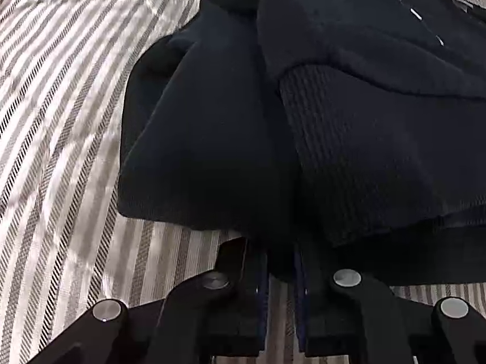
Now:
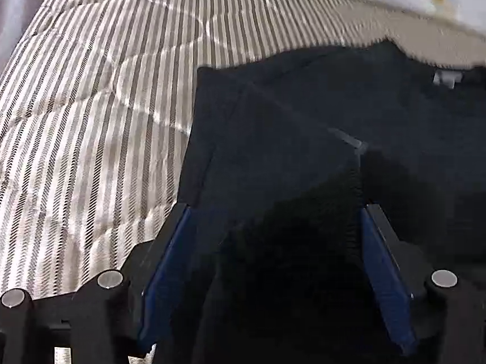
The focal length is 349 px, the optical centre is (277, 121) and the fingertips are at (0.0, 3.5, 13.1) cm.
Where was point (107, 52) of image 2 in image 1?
out of view
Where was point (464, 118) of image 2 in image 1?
[469, 29]
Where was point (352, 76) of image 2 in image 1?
out of view
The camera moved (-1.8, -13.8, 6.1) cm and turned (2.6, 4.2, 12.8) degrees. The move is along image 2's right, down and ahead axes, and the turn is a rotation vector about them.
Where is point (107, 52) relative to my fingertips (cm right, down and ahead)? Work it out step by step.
Match in image 1: out of view, so can't triangulate
Depth ≈ 26.1 cm
Right of the camera ≈ -14.1 cm
Down from the camera ≈ -5.7 cm
From the fingertips = (right, down, depth) − fingertips = (-14.1, -5.7, 26.1) − (0.0, 3.5, 13.1) = (-14.1, -9.2, 13.0) cm
Between the fingers? no
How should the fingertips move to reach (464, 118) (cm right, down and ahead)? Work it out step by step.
Match in image 1: (469, 29)
Lens distortion: too large to triangulate
Depth ≈ 31.3 cm
Right of the camera ≈ 18.7 cm
Down from the camera ≈ -0.3 cm
From the fingertips = (right, down, depth) − fingertips = (18.7, -0.3, 31.3) − (0.0, 3.5, 13.1) = (18.7, -3.8, 18.2) cm
Between the fingers? no
